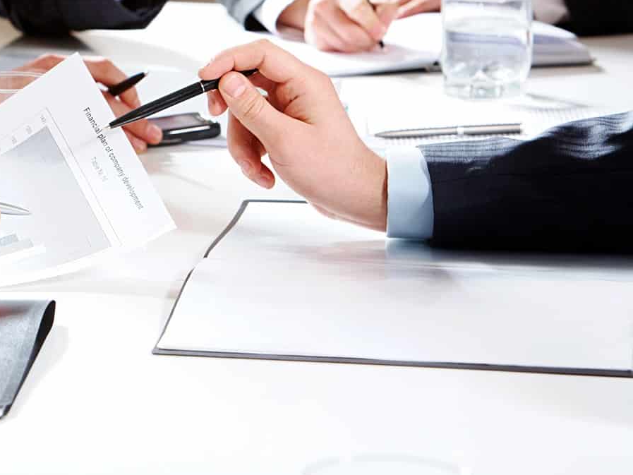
[request] Which one's nearer, the silver pen at <453, 130> or the document with graph at <13, 171>?
[reply] The document with graph.
[request] What is the distance between the camera and the black ballpoint pen at <170, 101> (centimeters)? Roughly is fine.
[reply] Around 130 centimeters.
[request] The glass of water at <486, 40> or the spot at pixel <233, 305>: which one is nearer the camera?
[reply] The spot at pixel <233, 305>.
